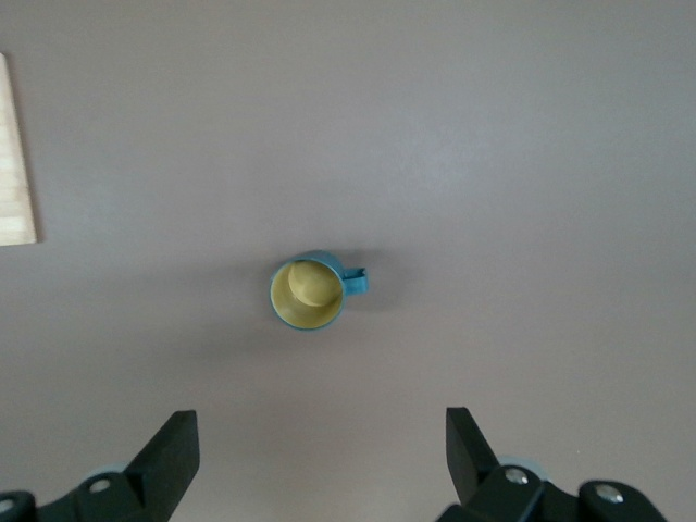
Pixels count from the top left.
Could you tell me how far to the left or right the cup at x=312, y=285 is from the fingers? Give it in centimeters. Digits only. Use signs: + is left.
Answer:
3.4
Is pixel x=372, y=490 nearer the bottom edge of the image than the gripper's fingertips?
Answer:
yes
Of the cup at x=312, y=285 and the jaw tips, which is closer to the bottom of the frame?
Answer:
the jaw tips
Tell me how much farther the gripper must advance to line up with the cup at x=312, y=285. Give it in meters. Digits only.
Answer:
0.378
